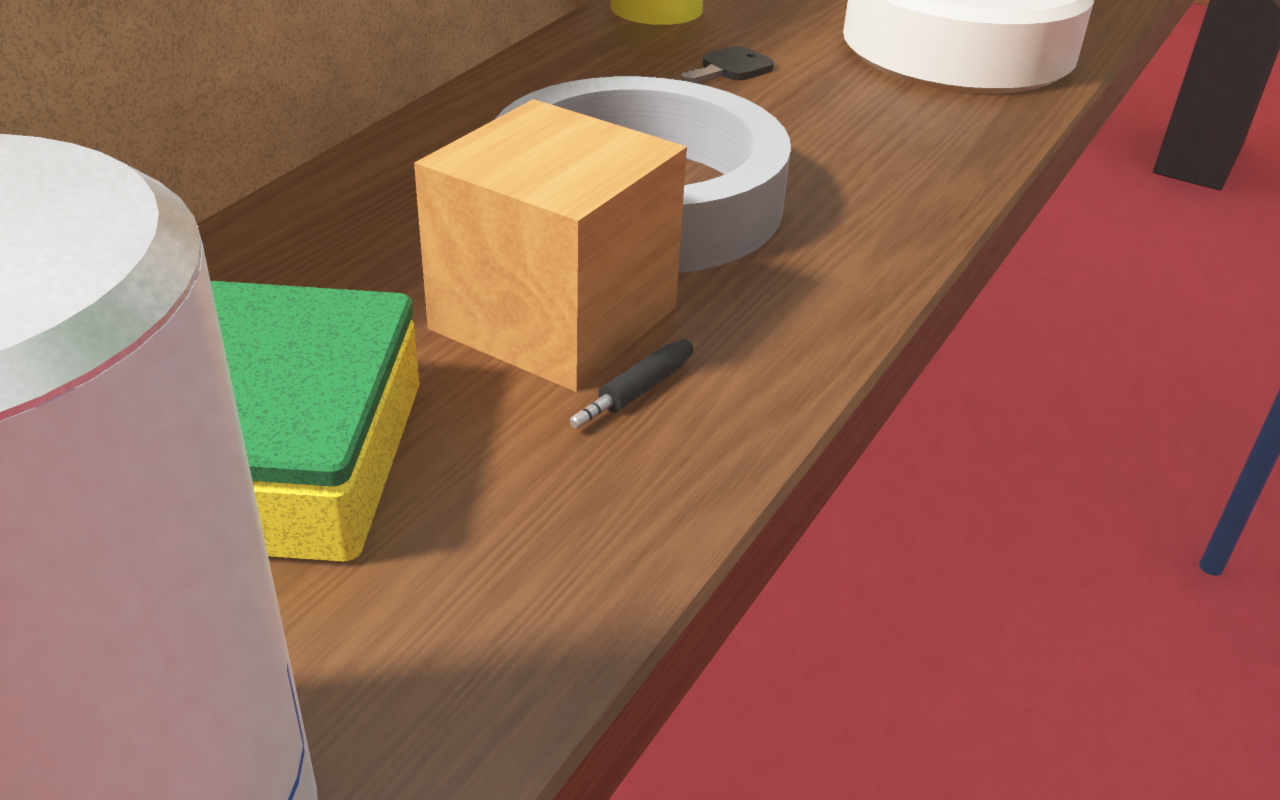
Give your best guess for how wide the cube near <551, 239> is. (in cm) Answer: 7.8 cm.
Is it the plug or the key that's farther from the camera? Answer: The key.
